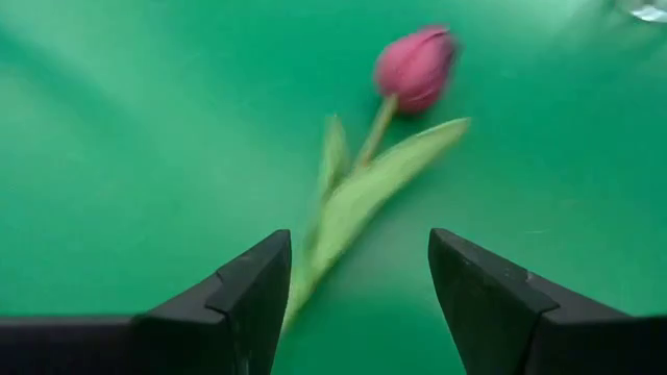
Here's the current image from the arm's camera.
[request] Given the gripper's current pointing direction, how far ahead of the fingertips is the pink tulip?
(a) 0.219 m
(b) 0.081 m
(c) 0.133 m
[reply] (b) 0.081 m
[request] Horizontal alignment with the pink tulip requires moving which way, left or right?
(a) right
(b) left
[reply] (a) right
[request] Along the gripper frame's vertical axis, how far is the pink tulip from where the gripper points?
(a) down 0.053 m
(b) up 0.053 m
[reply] (b) up 0.053 m
